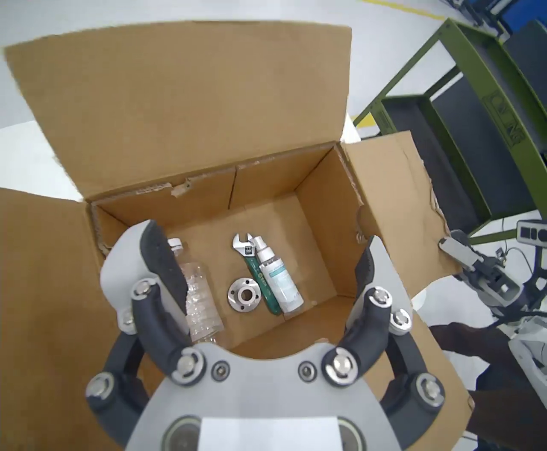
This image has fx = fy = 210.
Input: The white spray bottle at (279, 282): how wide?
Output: about 4.0cm
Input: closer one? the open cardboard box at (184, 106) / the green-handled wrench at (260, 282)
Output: the open cardboard box
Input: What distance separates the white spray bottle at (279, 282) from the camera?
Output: about 32.9cm
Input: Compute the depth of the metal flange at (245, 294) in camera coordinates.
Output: about 33.8cm
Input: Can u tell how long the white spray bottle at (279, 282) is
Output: about 13.5cm
